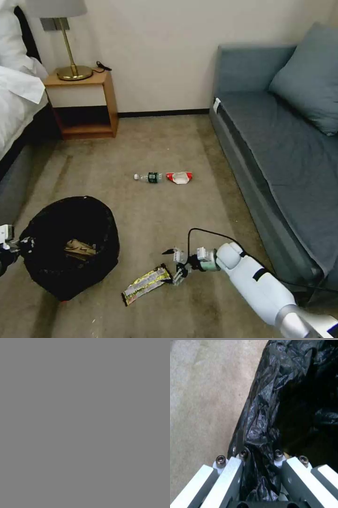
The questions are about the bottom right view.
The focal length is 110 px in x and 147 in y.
| the point at (301, 376) depth (metres) | 0.142 |
| the point at (178, 356) distance to camera (metres) | 0.473 |
| the point at (295, 480) depth (metres) | 0.079 |
